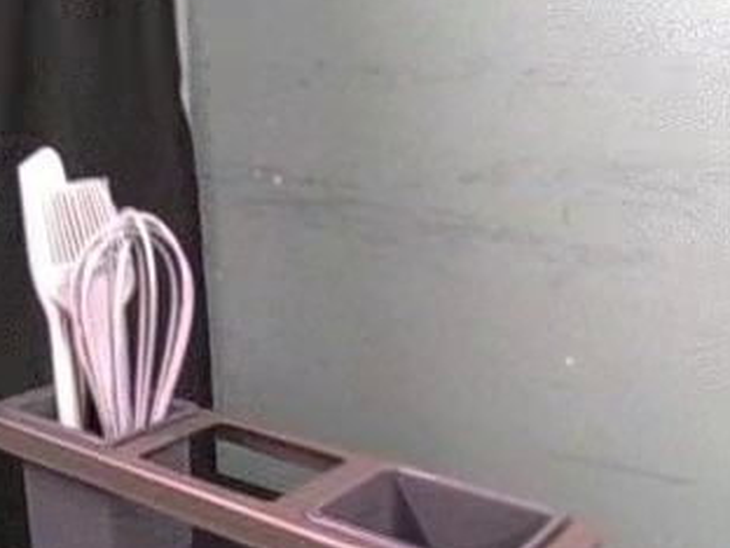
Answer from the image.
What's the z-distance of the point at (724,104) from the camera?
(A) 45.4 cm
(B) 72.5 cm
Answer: B
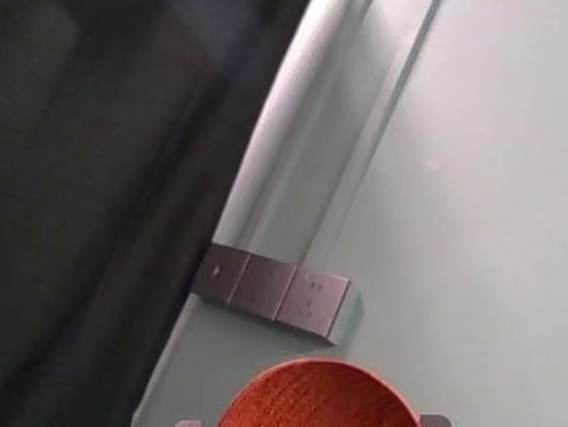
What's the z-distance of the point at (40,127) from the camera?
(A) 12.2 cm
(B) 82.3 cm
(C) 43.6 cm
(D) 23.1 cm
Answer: B
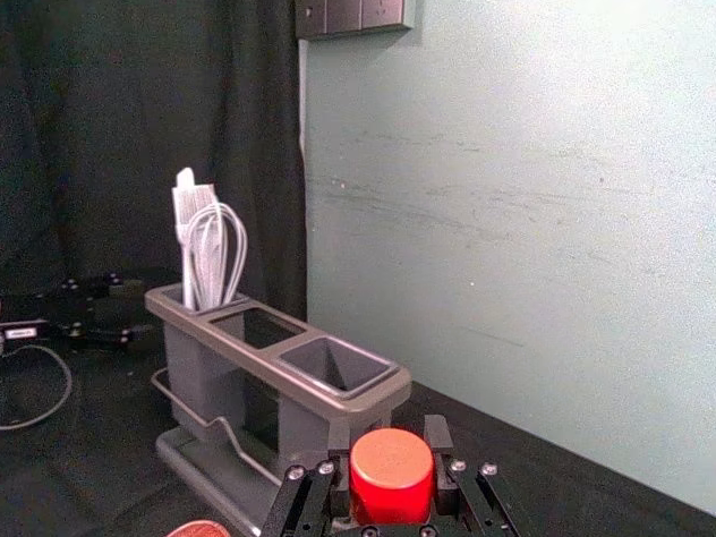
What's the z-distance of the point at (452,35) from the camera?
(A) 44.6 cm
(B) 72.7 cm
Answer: B
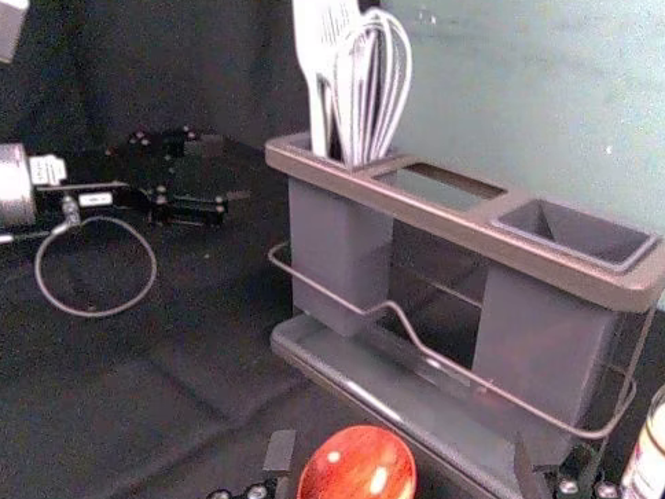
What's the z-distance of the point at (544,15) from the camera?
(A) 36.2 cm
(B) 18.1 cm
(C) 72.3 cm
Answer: C
